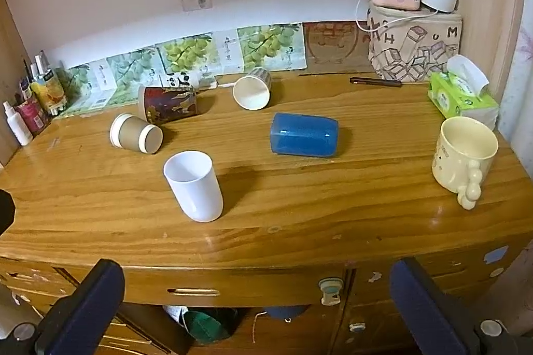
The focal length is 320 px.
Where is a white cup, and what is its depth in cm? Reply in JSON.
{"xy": [191, 187], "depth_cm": 38.7}
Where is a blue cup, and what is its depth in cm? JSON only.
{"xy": [295, 133], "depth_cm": 47.9}
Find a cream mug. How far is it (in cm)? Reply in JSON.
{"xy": [467, 145], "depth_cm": 40.9}
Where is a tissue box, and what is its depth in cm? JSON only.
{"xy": [450, 93], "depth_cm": 48.4}
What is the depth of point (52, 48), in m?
0.727
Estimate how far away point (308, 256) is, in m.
0.383
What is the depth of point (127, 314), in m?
0.670
